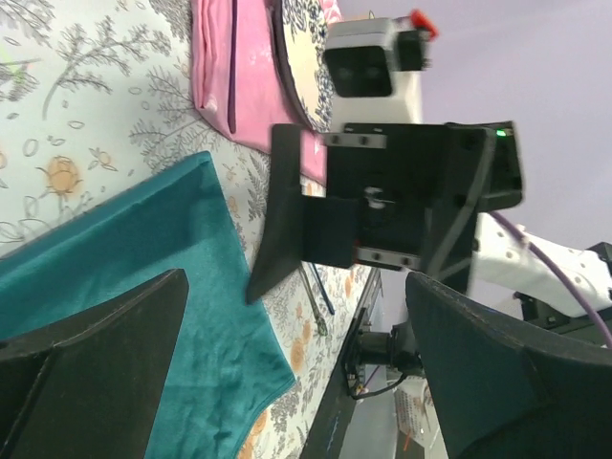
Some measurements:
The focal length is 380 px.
how far from the cloth @ [170, 222] are the gripper tips right now
Tell me briefly.
Distance from the claw tips to the cloth @ [170, 222] is estimated at 14.3 cm.
